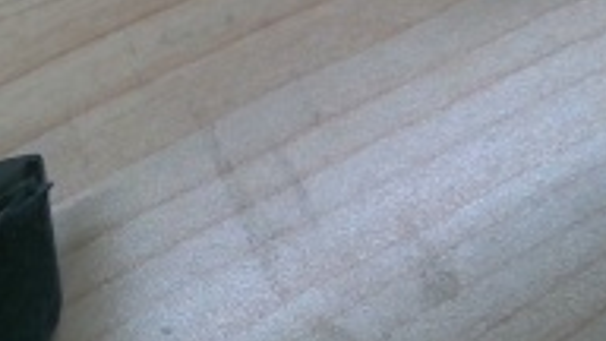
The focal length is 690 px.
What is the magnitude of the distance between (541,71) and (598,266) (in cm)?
3.3

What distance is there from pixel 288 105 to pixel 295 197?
16 mm

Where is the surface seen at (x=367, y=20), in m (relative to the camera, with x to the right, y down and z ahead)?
(0.011, -0.026, 0.116)

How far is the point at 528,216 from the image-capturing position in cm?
10.5

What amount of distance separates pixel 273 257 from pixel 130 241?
2.2 cm

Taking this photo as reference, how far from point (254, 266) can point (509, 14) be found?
0.060 m

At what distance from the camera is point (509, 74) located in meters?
0.112

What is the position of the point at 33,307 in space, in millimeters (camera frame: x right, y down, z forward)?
(-33, 17, 84)

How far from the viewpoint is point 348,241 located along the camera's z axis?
104 mm

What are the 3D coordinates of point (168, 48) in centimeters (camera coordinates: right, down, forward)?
(-2.3, -2.1, 11.5)

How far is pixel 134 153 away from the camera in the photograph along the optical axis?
10.9cm

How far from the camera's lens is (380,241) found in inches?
4.10

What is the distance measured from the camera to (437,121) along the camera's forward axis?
0.110 meters

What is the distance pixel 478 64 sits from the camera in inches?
4.45

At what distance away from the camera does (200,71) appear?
0.114 metres

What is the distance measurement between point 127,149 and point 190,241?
19mm

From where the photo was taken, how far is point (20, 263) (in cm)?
8.0

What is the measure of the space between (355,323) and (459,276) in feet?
0.056
